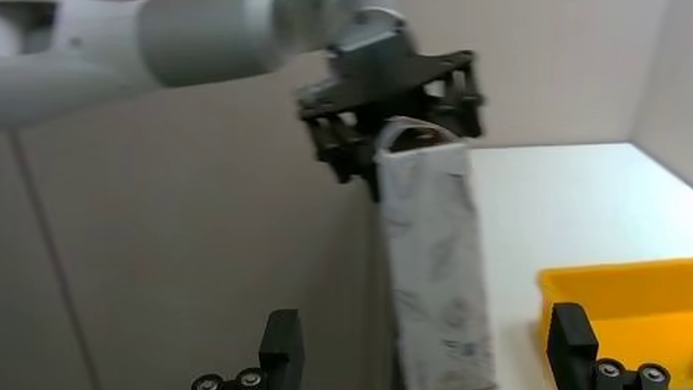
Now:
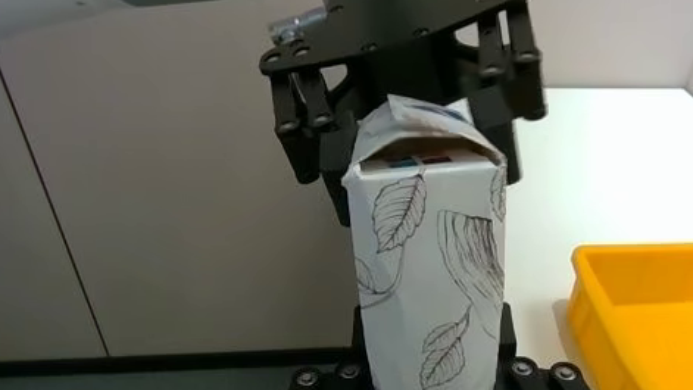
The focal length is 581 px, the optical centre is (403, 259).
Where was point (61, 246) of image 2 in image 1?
[65, 314]
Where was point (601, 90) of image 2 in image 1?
[556, 146]
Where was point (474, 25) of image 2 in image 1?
[438, 82]
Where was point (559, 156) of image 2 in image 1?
[523, 203]
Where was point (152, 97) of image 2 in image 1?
[155, 171]
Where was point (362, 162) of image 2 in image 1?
[380, 145]
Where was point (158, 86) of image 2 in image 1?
[161, 160]
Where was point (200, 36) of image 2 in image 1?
[200, 115]
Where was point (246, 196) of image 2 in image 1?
[241, 257]
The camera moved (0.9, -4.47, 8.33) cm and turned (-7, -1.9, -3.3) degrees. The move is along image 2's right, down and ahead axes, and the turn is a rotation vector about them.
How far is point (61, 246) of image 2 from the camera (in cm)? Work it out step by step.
Same point in image 1: (65, 314)
Lens distortion: small
Corrected for the turn = (65, 314) rotated by (7, 1.9, 3.3) degrees = (90, 224)
Disparity in x = 90 − 61 = 29 px
Pixels from centre = 90 − 403 = -313 px
Depth = (focal length × move right − pixels from centre × move ahead) ÷ disparity = (581 × 0.9 − (-313) × 8.33) ÷ 29 = (522.9 − (-2607.29)) ÷ 29 = 3130.19 ÷ 29 = 107.9 cm
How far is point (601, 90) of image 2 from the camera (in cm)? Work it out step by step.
Same point in image 1: (556, 146)
Lens distortion: small
Corrected for the turn = (556, 146) rotated by (7, 1.9, 3.3) degrees = (591, 79)
Disparity in y = 79 − 90 = -11 px
Pixels from centre = 79 − 259 = -180 px
Depth = (focal length × move down − pixels from centre × move ahead) ÷ disparity = (581 × (-4.47) − (-180) × 8.33) ÷ (-11) = (-2597.07 − (-1499.4)) ÷ (-11) = -1097.67 ÷ (-11) = 99.8 cm
